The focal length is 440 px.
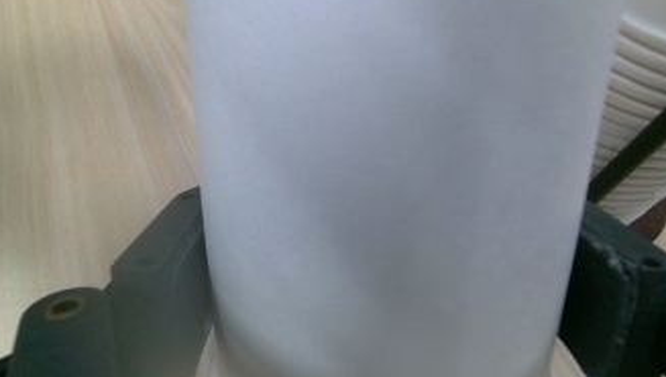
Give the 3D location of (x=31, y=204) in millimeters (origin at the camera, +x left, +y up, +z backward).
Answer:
(145, -8, -211)

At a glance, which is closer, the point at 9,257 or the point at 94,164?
the point at 9,257

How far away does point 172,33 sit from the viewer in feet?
0.895

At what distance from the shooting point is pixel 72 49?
0.267 meters

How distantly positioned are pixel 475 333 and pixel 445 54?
0.130ft

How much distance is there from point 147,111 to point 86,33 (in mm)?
83

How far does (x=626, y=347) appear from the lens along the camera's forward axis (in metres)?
0.067

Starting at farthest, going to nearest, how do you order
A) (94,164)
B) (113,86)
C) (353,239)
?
(113,86), (94,164), (353,239)

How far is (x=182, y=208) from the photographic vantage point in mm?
80

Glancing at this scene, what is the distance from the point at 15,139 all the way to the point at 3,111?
25mm

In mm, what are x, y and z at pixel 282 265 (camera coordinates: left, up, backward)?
(7, -10, -60)

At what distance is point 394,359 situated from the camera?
6.3 cm

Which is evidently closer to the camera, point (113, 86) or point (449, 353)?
point (449, 353)

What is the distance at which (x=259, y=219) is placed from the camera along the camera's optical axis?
0.195 feet

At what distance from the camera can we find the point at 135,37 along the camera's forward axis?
27.1 centimetres

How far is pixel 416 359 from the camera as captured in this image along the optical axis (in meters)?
0.063

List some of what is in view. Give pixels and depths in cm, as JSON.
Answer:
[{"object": "cup", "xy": [392, 174], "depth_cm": 5.2}]

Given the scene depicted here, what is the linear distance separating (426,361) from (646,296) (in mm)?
33
